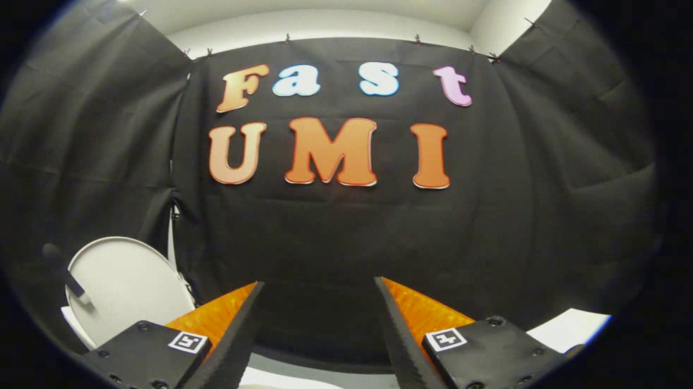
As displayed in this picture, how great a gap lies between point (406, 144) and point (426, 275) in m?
0.669

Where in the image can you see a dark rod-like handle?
(65, 273)

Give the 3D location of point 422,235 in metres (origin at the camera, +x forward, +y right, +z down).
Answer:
(0.942, 0.327, 0.201)

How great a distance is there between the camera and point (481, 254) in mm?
916

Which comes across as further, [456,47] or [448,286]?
[456,47]

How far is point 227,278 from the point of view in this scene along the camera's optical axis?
102.6cm

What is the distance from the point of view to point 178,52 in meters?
0.957

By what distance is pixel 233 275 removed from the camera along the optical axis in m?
1.018

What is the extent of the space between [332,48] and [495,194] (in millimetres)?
1235

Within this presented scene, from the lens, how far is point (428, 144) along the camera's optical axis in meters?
0.973

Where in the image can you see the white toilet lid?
[126, 284]

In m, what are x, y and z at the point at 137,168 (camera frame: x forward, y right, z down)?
(0.798, -1.037, -0.148)

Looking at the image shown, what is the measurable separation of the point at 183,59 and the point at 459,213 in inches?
78.25

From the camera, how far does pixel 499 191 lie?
0.932 metres

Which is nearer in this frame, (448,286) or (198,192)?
(448,286)

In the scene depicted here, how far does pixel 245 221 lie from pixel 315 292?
0.502 meters

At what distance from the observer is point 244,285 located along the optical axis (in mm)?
1009

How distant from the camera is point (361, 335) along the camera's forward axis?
3.066 feet
